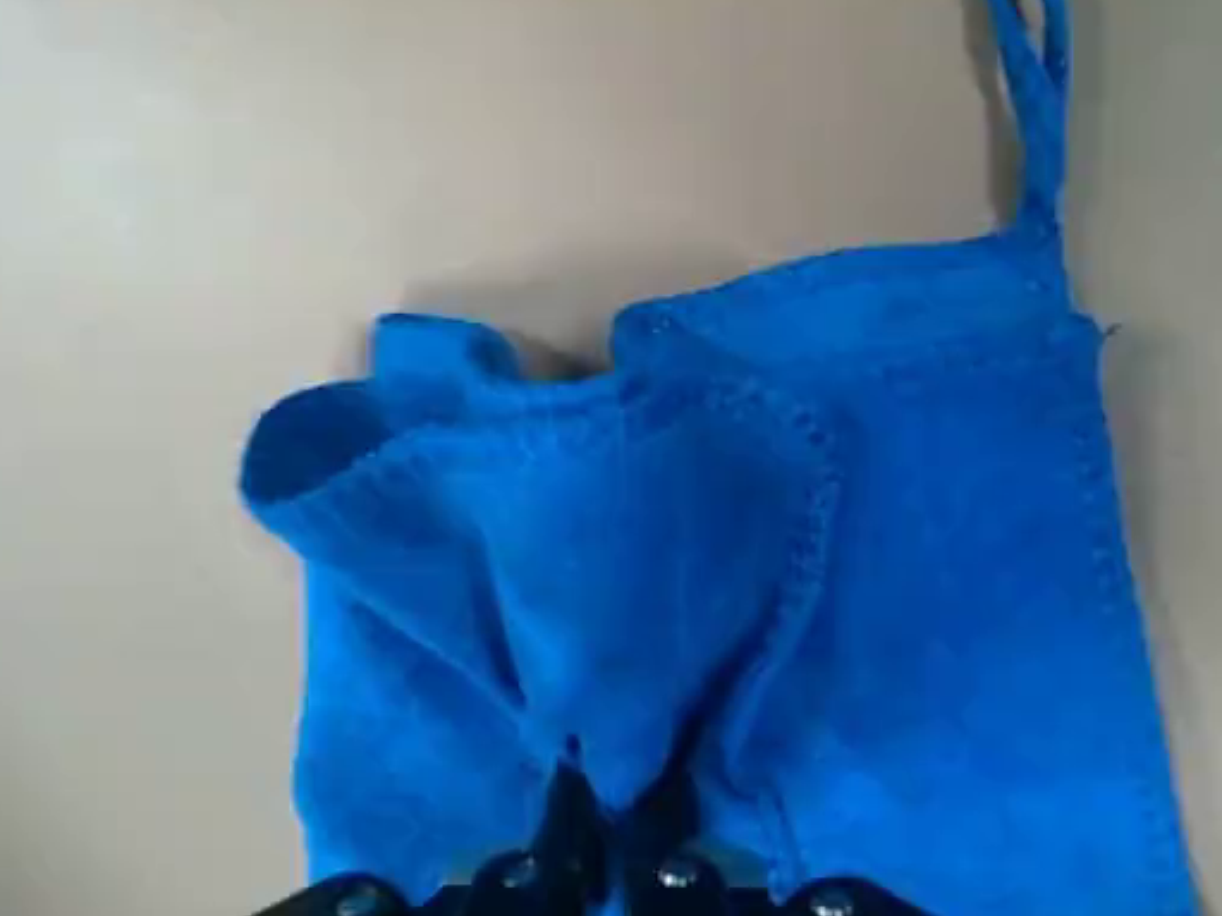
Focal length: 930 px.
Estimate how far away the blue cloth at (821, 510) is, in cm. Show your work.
True size ≈ 13.4 cm
Endpoints: (308, 587), (1110, 468)
Apparent size = √((1110 − 308)² + (587 − 468)²) = 811 px
Depth = focal length × true size / apparent size = 930 × 13.4 / 811 = 15.4 cm
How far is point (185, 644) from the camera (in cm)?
17.6
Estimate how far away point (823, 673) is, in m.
0.151
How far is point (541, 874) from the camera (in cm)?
11.0
